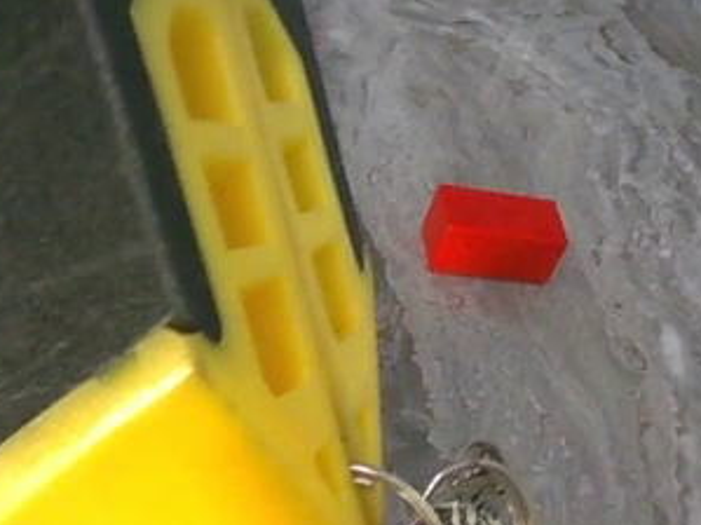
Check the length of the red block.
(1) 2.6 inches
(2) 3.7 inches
(1) 2.6 inches

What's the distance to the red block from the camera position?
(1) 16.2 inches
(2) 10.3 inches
(1) 16.2 inches

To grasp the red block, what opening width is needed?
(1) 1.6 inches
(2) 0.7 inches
(1) 1.6 inches

